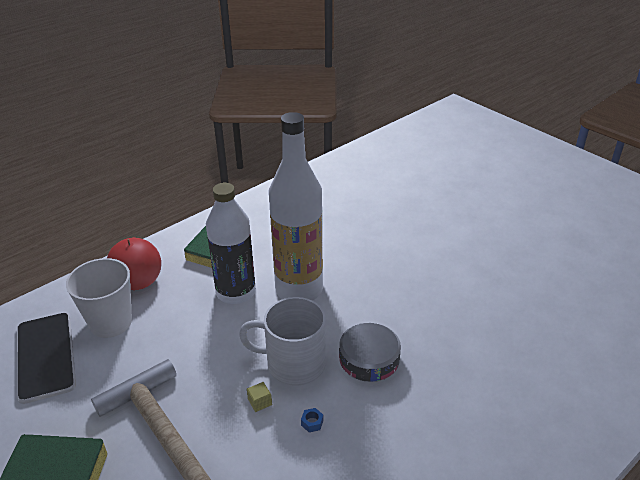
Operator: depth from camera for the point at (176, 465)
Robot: 0.788 m
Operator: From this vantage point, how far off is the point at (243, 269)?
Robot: 0.990 m
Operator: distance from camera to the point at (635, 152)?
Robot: 2.911 m
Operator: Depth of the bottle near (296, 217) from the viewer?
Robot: 0.921 m
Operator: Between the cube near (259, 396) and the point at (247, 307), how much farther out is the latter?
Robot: 0.163 m
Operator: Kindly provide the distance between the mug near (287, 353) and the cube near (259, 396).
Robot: 0.066 m
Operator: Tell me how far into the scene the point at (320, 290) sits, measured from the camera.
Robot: 1.037 m
